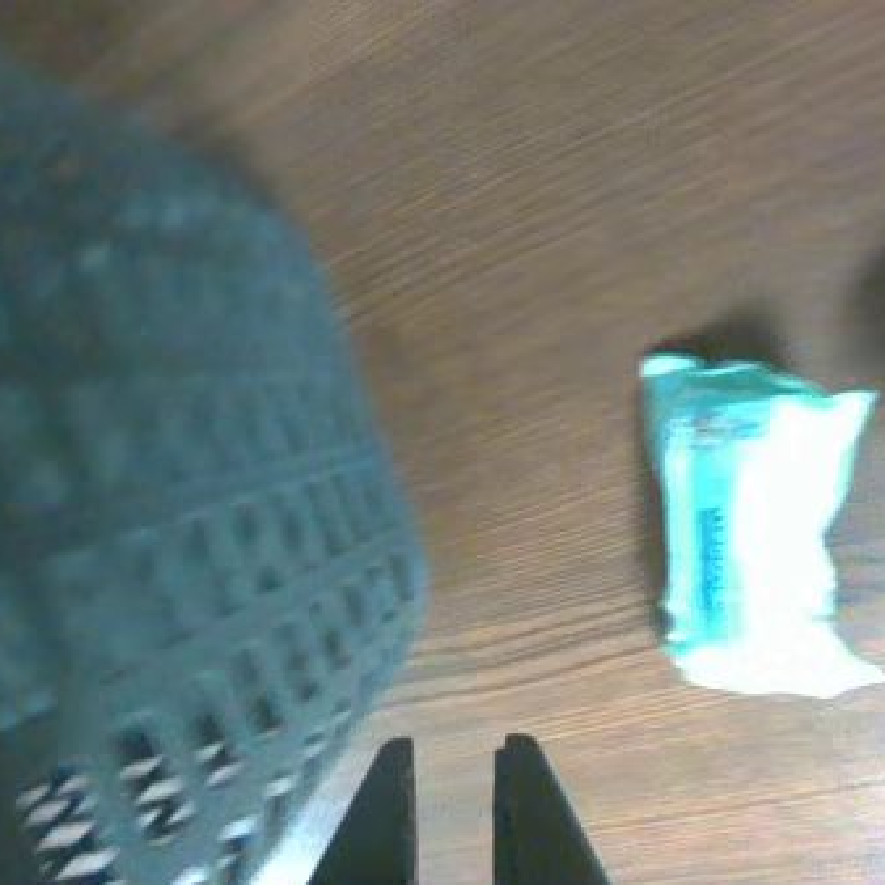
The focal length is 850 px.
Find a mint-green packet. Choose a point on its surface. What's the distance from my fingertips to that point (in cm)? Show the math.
Where the fingertips would meet: pixel (467, 780), depth ≈ 9.5 cm
Mint-green packet: pixel (752, 433), depth ≈ 28.6 cm
Ahead = object depth - fingertip depth = 28.6 - 9.5 = 19.1 cm
Right of the fingertips ≈ 9.6 cm
Down from the fingertips ≈ -4.7 cm
Distance = sqrt(ahead^2 + right^2 + down^2) = sqrt(19.1^2 + 9.6^2 + (-4.7)^2) = 21.9 cm
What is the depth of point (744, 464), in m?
0.289
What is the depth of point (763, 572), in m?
0.291
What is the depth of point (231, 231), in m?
0.310
